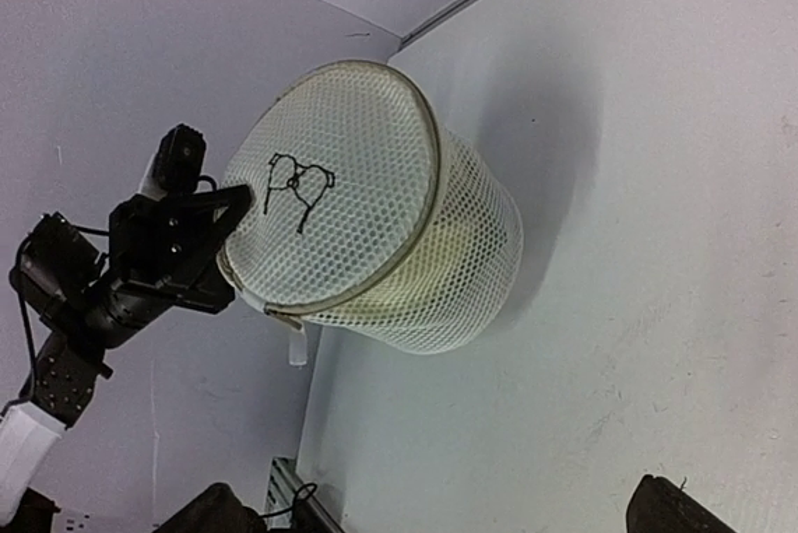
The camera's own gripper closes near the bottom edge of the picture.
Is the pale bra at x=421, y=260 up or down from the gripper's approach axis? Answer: down
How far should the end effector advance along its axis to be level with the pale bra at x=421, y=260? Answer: 18.3 centimetres
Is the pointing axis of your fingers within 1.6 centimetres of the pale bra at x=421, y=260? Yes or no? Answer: no
